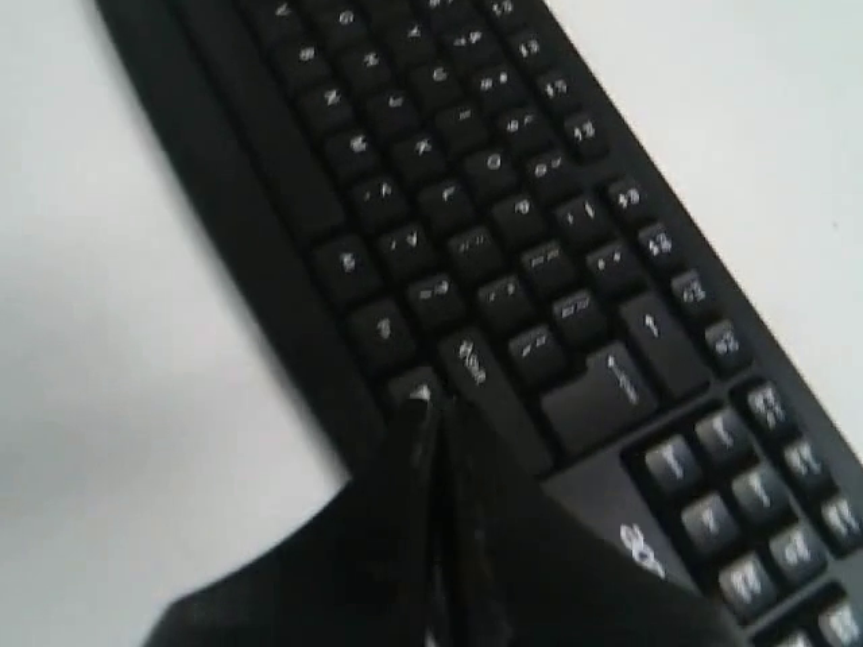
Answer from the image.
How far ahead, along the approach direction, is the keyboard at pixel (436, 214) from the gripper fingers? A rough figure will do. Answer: About 10 centimetres.
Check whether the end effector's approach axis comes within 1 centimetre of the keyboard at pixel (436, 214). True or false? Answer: False.
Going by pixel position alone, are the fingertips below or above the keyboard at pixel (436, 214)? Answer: Below.
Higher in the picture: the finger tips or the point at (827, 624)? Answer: The finger tips.
